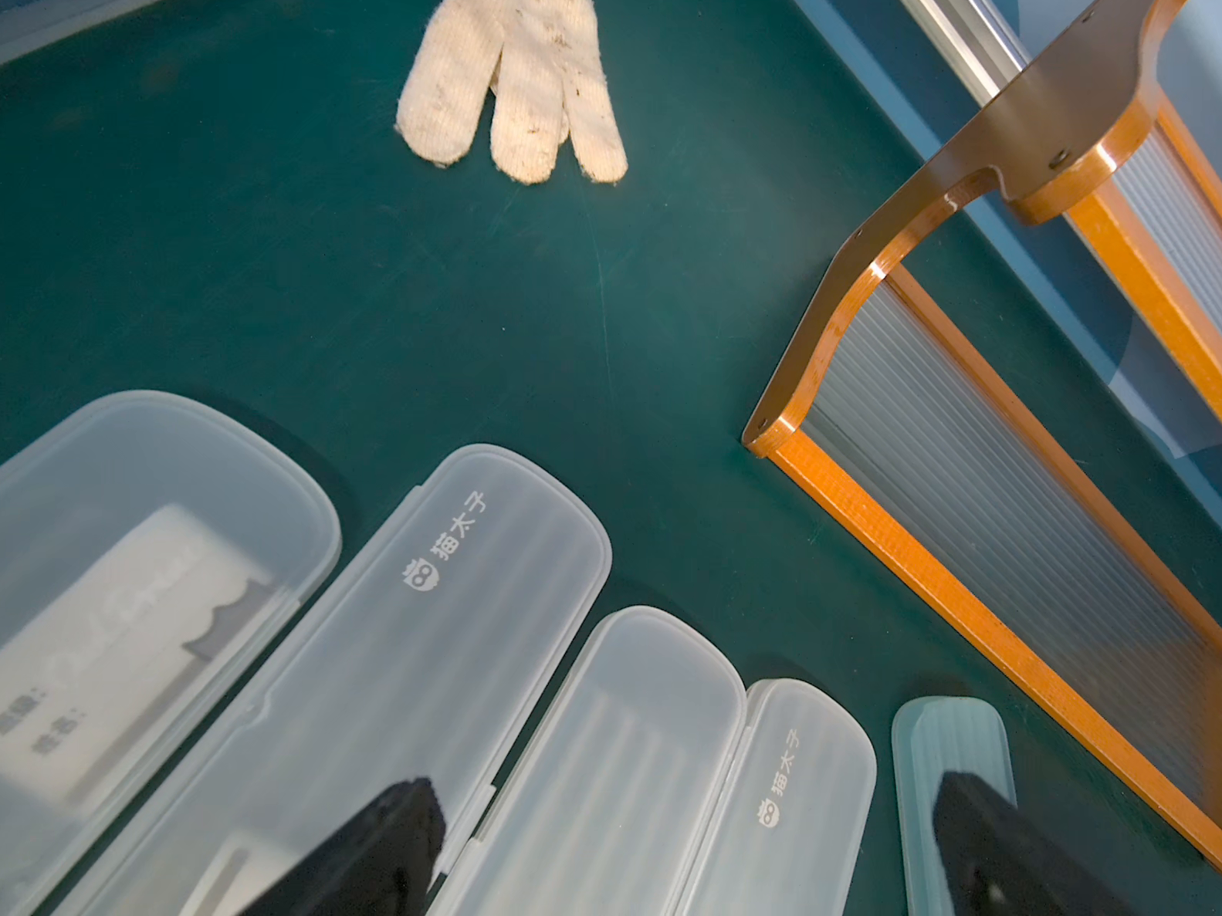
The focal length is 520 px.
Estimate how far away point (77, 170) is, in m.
0.168
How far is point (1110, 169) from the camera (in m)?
0.153
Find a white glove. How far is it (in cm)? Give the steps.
Location: (514, 42)
Edges: (404, 87), (607, 87)
Size in pixels = 607 - 404 = 203 px
Physical size ≈ 9.9 cm
Depth = focal length × physical size / size in pixels = 520 × 9.9 / 203 = 25.4 cm
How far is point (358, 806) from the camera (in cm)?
15.6
